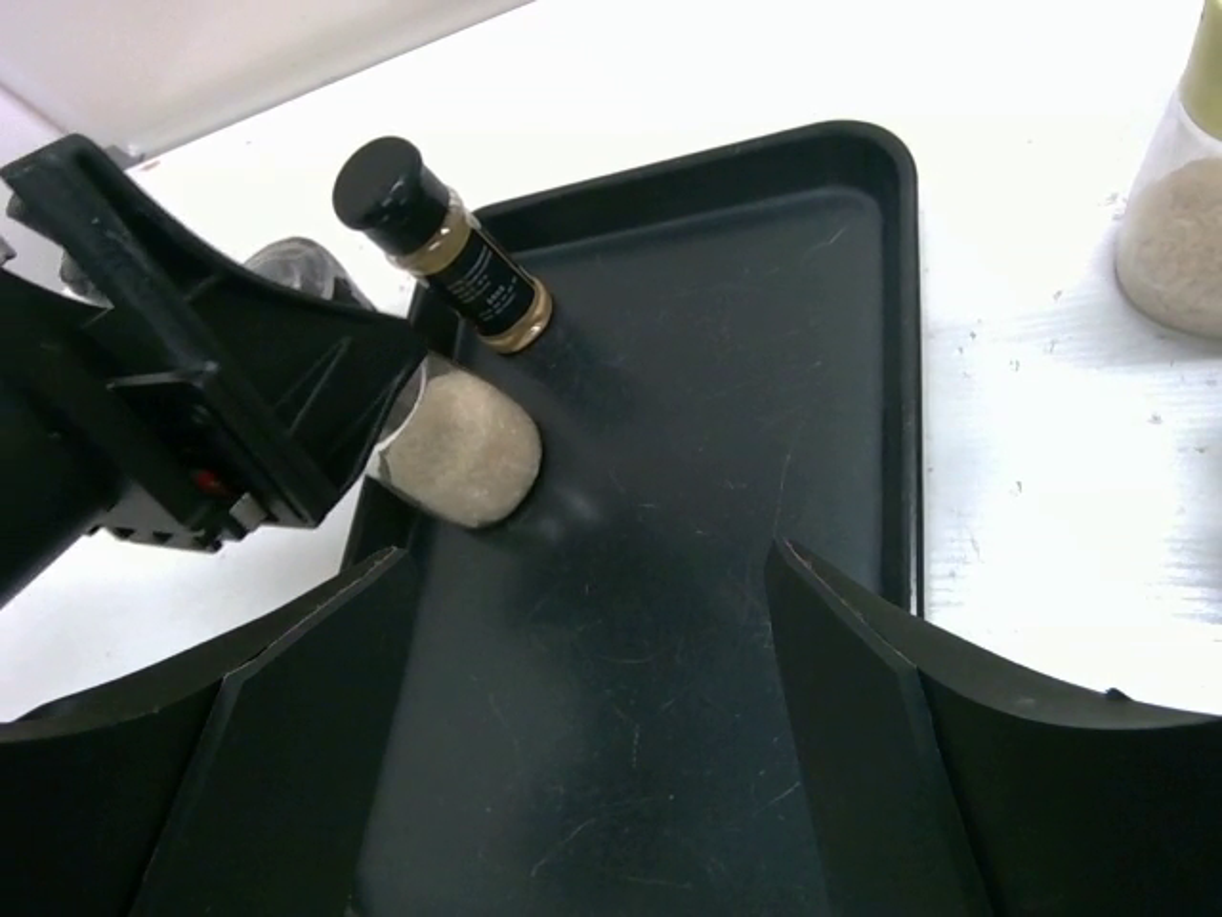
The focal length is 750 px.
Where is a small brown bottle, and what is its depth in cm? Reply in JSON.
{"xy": [388, 195], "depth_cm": 28.1}
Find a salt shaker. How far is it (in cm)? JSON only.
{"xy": [1169, 243], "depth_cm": 21.5}
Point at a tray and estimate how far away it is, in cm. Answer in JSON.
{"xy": [592, 746], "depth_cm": 27.4}
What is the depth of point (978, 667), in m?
0.08
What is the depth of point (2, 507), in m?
0.16
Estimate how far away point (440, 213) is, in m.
0.30
